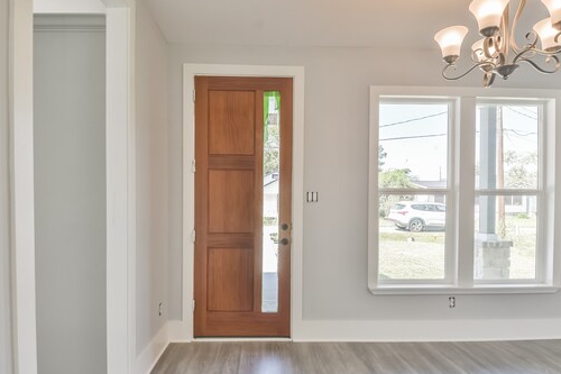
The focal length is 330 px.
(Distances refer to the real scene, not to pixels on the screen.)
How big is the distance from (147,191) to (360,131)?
1.95 metres

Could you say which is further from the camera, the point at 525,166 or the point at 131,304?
the point at 525,166

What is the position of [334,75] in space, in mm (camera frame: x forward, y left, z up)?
(3143, -495, 1018)

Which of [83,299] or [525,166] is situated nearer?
[83,299]

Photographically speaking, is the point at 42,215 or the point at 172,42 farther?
the point at 172,42

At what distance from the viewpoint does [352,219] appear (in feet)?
10.2

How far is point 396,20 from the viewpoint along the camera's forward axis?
2.71 meters

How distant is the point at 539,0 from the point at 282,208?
2.40m

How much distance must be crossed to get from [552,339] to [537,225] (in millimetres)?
1086

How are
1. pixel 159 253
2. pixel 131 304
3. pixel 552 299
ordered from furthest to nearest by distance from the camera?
pixel 552 299 > pixel 159 253 > pixel 131 304

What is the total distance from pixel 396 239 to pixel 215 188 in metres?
1.81

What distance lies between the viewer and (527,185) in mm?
3334

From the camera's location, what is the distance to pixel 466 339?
10.1ft

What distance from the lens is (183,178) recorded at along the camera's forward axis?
3006mm

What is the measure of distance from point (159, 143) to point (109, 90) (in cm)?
71

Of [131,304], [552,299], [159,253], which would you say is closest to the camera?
[131,304]

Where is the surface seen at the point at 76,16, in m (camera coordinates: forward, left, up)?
(2.14, 1.31, 1.09)

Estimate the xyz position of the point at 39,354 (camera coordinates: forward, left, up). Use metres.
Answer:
(2.06, 1.60, -1.11)

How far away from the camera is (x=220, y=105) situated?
122 inches

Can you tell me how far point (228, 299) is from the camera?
119 inches

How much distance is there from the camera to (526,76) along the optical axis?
3293mm

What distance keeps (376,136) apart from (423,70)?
0.77 meters

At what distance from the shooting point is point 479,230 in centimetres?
327
